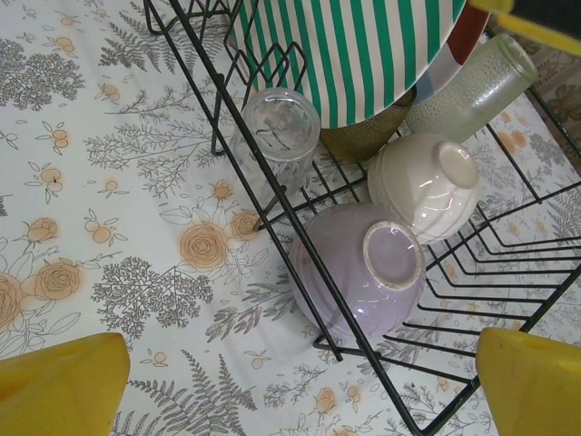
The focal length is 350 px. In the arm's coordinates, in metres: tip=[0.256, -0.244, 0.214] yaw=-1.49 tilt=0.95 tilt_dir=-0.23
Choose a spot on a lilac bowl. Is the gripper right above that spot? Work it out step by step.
Lilac bowl: pixel (363, 267)
Where the gripper would land: (196, 370)
Offset right in the picture ~ 0.093 m
Offset up in the picture ~ 0.063 m
Picture right, in the arm's axes = (cos(yaw), sin(yaw)) = (cos(-1.49), sin(-1.49)) = (0.081, -0.997)
Picture up, in the arm's axes = (-sin(yaw), cos(yaw)) = (0.997, 0.081)
Move = offset right * picture right + offset up * picture up = 0.093 * (0.081, -0.997) + 0.063 * (0.997, 0.081) = (0.070, -0.088) m
Goal = tip + move = (0.256, -0.244) + (0.070, -0.088) = (0.326, -0.332) m
Distance to move = sqrt(0.070**2 + (-0.088)**2) = 0.112 m
Lined up (within 0.02 m)? 0.112 >= 0.02, so no
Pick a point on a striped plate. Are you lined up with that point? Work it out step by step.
Striped plate: pixel (363, 54)
Where the gripper would land: (196, 370)
Offset right in the picture ~ 0.087 m
Offset up in the picture ~ 0.223 m
Picture right, in the arm's axes = (cos(yaw), sin(yaw)) = (cos(-1.49), sin(-1.49)) = (0.081, -0.997)
Picture up, in the arm's axes = (-sin(yaw), cos(yaw)) = (0.997, 0.081)
Move = offset right * picture right + offset up * picture up = 0.087 * (0.081, -0.997) + 0.223 * (0.997, 0.081) = (0.229, -0.069) m
Goal = tip + move = (0.256, -0.244) + (0.229, -0.069) = (0.485, -0.313) m
Distance to move = sqrt(0.229**2 + (-0.069)**2) = 0.239 m
Lined up (within 0.02 m)? 0.239 >= 0.02, so no
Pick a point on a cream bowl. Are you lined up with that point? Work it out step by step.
Cream bowl: pixel (422, 186)
Where the gripper would land: (196, 370)
Offset right in the picture ~ 0.168 m
Offset up in the picture ~ 0.147 m
Picture right, in the arm's axes = (cos(yaw), sin(yaw)) = (cos(-1.49), sin(-1.49)) = (0.081, -0.997)
Picture up, in the arm's axes = (-sin(yaw), cos(yaw)) = (0.997, 0.081)
Move = offset right * picture right + offset up * picture up = 0.168 * (0.081, -0.997) + 0.147 * (0.997, 0.081) = (0.160, -0.156) m
Goal = tip + move = (0.256, -0.244) + (0.160, -0.156) = (0.416, -0.400) m
Distance to move = sqrt(0.160**2 + (-0.156)**2) = 0.223 m
Lined up (within 0.02 m)? 0.223 >= 0.02, so no
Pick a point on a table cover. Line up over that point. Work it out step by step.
Table cover: pixel (110, 182)
Where the gripper would land: (196, 370)
Offset right in the picture ~ -0.084 m
Offset up in the picture ~ 0.140 m
Picture right, in the arm's axes = (cos(yaw), sin(yaw)) = (cos(-1.49), sin(-1.49)) = (0.081, -0.997)
Picture up, in the arm's axes = (-sin(yaw), cos(yaw)) = (0.997, 0.081)
Move = offset right * picture right + offset up * picture up = -0.084 * (0.081, -0.997) + 0.140 * (0.997, 0.081) = (0.133, 0.095) m
Goal = tip + move = (0.256, -0.244) + (0.133, 0.095) = (0.389, -0.149) m
Distance to move = sqrt(0.133**2 + 0.095**2) = 0.163 m
Already lined up (within 0.02 m)? 0.163 >= 0.02, so no
